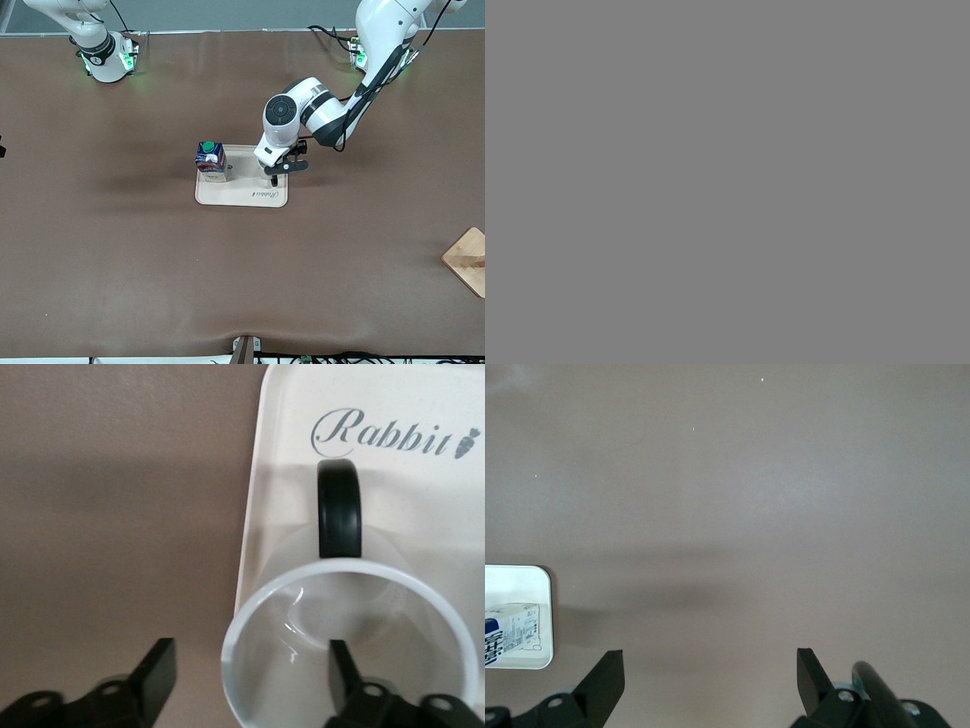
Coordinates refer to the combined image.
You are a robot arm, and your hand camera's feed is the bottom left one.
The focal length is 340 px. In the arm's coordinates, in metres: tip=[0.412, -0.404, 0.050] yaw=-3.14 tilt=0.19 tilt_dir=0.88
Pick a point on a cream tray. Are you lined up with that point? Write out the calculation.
Cream tray: at (279, 426)
Where the gripper would land: (251, 664)
Gap right in the image: about 0.010 m
Gap up in the image: about 0.113 m
Image right, in the arm's axes = (cos(yaw), sin(yaw)) = (cos(-3.14), sin(-3.14)) = (-1.000, -0.002)
Image up, in the arm's axes = (-sin(yaw), cos(yaw)) = (0.002, -1.000)
Move = gap right * image right + gap up * image up = 0.010 * (-1.000, -0.002) + 0.113 * (0.002, -1.000) = (-0.010, -0.113) m
Target = tip + move = (0.412, -0.404) + (-0.010, -0.113) = (0.402, -0.517) m
Length of the move = sqrt((-0.010)^2 + (-0.113)^2) = 0.113 m
Lined up (within 0.02 m)? 0.113 >= 0.02, so no
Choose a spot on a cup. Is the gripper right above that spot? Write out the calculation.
Cup: at (349, 621)
Where the gripper would land: (251, 664)
Gap right in the image: about 0.052 m
Gap up in the image: about -0.003 m
Image right, in the arm's axes = (cos(yaw), sin(yaw)) = (cos(-3.14), sin(-3.14)) = (-1.000, -0.002)
Image up, in the arm's axes = (-sin(yaw), cos(yaw)) = (0.002, -1.000)
Move = gap right * image right + gap up * image up = 0.052 * (-1.000, -0.002) + (-0.003) * (0.002, -1.000) = (-0.052, 0.003) m
Target = tip + move = (0.412, -0.404) + (-0.052, 0.003) = (0.360, -0.401) m
Length of the move = sqrt((-0.052)^2 + 0.003^2) = 0.052 m
Lined up (within 0.02 m)? 0.052 >= 0.02, so no
